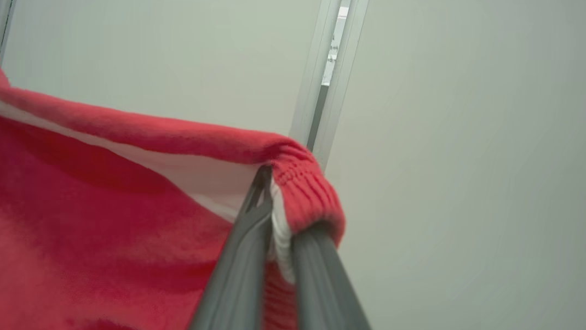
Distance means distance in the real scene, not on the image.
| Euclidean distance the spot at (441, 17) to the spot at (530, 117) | 224mm |
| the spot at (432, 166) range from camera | 489mm |
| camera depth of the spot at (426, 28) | 491mm |
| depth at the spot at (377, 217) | 508mm |
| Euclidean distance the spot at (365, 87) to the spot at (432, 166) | 184mm |
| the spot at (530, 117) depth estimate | 455mm |
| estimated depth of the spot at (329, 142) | 529mm |
